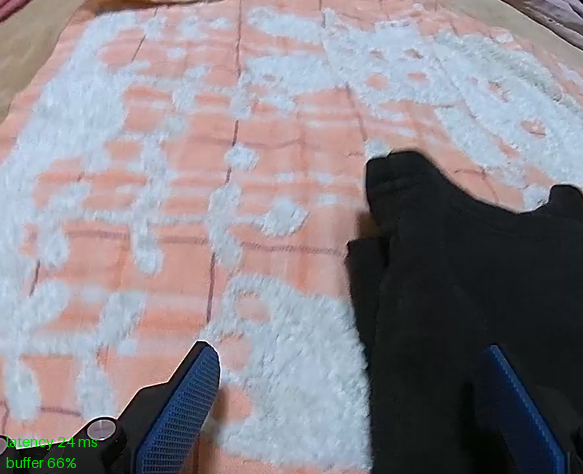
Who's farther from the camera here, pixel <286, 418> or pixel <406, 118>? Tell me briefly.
pixel <406, 118>
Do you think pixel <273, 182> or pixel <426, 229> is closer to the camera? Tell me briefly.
Pretty sure it's pixel <426, 229>.
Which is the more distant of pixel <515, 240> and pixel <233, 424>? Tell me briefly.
That would be pixel <515, 240>.
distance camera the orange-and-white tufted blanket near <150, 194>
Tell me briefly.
Roughly 18.4 cm.
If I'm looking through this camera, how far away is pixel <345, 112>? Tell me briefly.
That's 24.9 cm.
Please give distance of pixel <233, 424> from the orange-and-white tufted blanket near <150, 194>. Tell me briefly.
Straight line: 11.0 cm.
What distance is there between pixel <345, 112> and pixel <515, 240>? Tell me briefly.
About 13.5 cm, straight-line.
